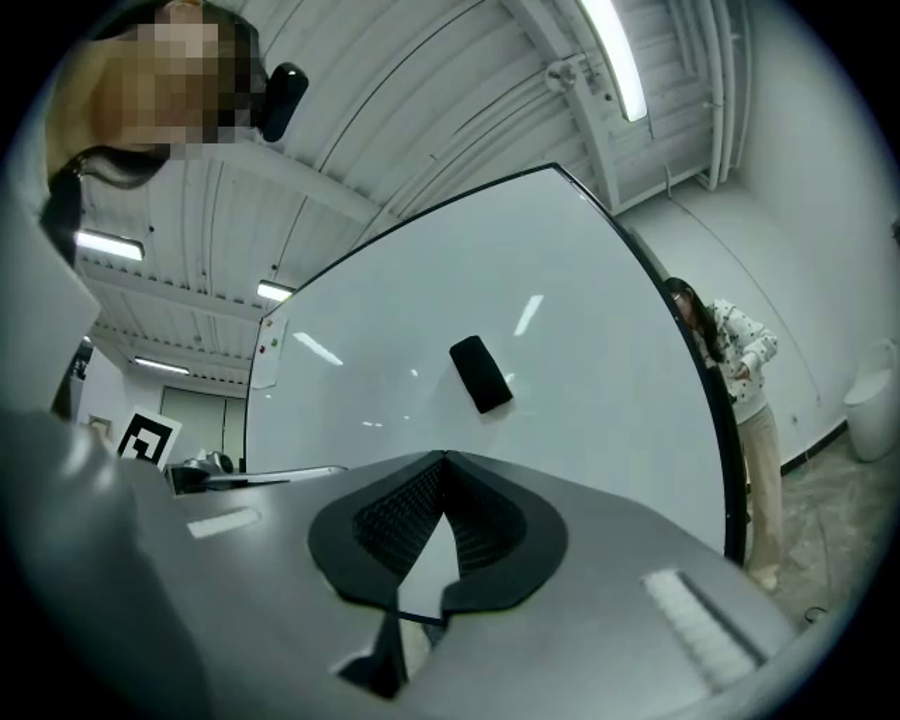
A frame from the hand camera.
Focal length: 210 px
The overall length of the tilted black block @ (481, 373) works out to 110mm.
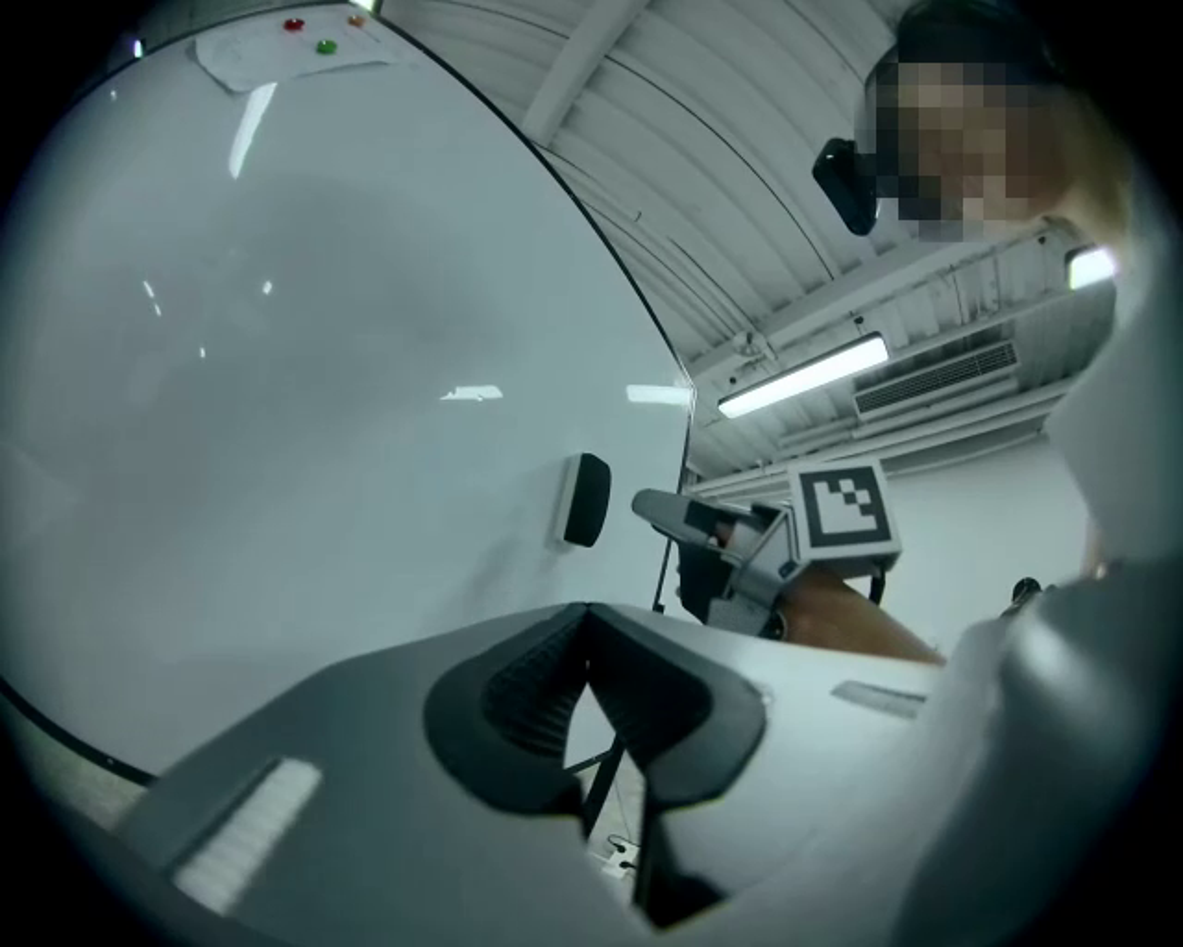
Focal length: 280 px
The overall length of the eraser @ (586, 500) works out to 110mm.
